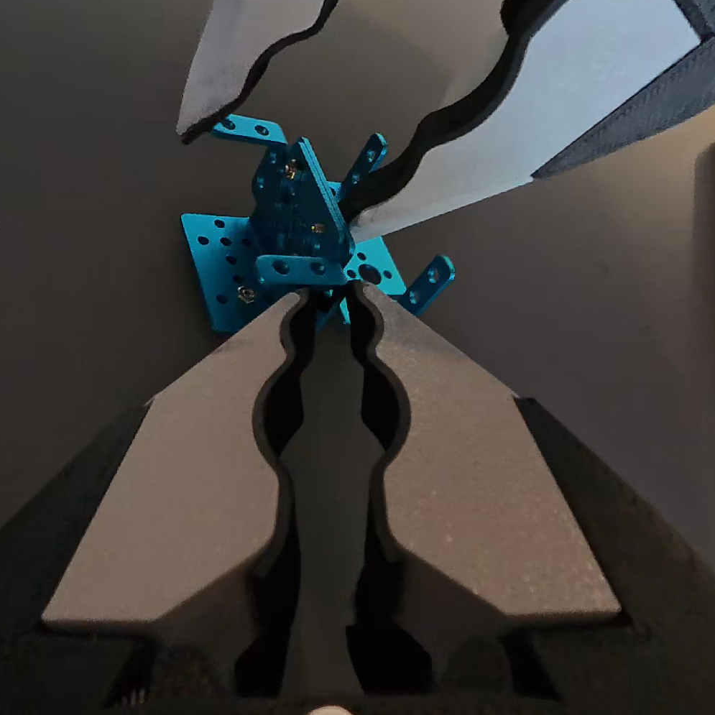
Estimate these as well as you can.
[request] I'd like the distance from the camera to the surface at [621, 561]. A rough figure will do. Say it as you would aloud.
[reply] seventy-two millimetres
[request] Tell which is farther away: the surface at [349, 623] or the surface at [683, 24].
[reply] the surface at [349, 623]
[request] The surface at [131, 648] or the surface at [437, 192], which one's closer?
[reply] the surface at [131, 648]
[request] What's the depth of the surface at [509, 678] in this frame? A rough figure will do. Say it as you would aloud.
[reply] sixty millimetres
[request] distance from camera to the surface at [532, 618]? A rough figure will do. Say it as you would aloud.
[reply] sixty-six millimetres
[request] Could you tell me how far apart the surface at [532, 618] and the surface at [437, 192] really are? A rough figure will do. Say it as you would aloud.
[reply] one hundred two millimetres
